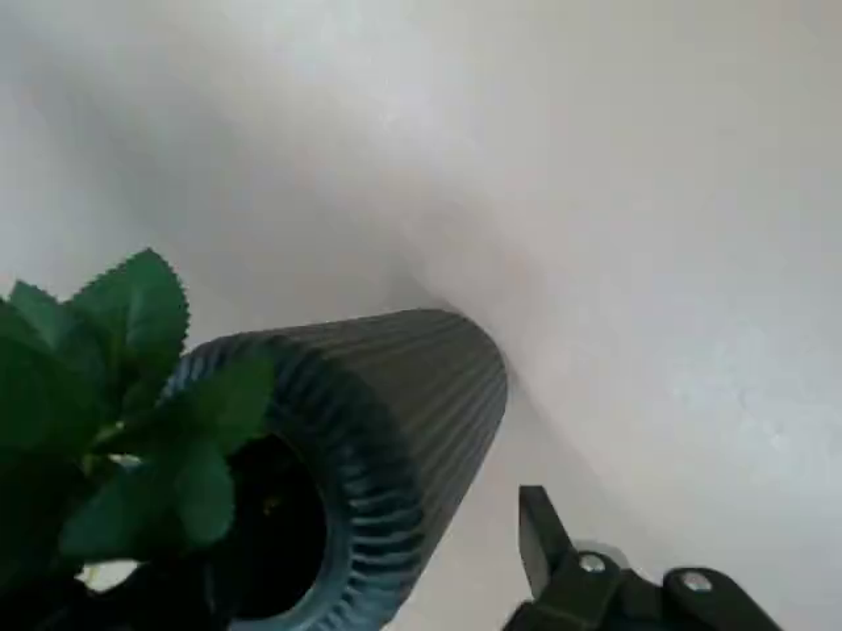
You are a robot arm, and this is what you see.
- the black vase distance (gripper tips): 3 centimeters
